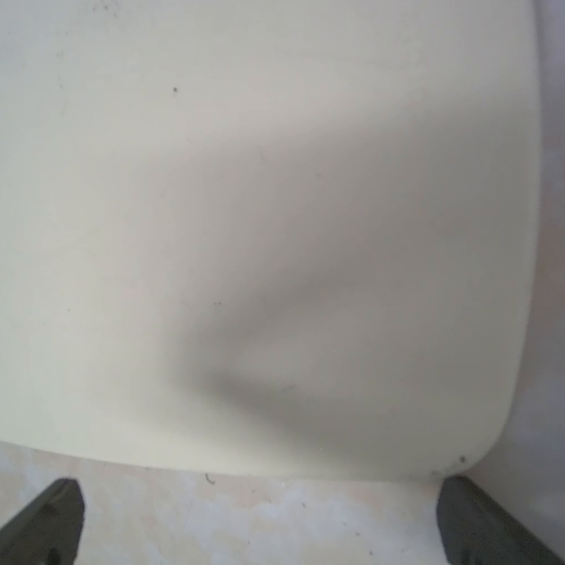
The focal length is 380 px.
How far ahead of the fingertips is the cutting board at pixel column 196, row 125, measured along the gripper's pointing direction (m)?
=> 0.047
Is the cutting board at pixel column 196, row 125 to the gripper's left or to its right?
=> left
